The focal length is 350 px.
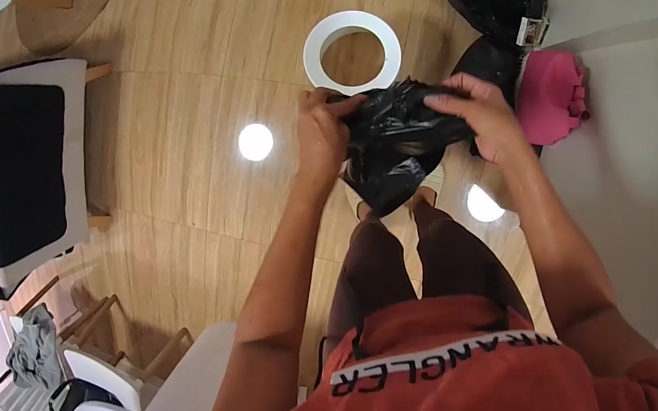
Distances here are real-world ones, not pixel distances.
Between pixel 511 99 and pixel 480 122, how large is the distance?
68.6 cm

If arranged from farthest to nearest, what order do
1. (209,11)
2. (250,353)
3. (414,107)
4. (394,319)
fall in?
1. (209,11)
2. (394,319)
3. (414,107)
4. (250,353)

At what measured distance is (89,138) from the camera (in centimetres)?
128.8

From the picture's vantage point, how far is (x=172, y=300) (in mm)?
1448

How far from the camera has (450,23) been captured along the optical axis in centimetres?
98.6

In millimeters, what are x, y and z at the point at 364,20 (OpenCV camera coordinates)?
(81, -445, 762)

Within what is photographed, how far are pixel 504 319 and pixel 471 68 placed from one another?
29.56 inches

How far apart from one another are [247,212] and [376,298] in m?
0.845

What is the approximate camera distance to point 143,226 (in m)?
1.375

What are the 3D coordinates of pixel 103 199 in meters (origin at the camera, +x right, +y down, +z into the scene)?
(-1.016, -0.051, 1.361)

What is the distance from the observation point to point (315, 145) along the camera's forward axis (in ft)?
1.267

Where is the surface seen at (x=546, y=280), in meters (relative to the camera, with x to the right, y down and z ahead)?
(0.236, 0.076, 0.325)

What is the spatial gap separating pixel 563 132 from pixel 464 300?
1.726 feet

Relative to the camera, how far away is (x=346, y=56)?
1066 millimetres

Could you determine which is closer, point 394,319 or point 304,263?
point 304,263

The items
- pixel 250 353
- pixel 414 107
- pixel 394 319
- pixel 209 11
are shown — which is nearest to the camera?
pixel 250 353

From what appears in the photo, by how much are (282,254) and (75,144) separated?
119.7 centimetres

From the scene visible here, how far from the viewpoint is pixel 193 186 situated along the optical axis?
1.285 meters

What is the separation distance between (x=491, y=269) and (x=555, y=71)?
53.3 cm

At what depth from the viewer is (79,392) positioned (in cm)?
115.0

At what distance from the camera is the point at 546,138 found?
722mm

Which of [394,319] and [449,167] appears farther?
[449,167]
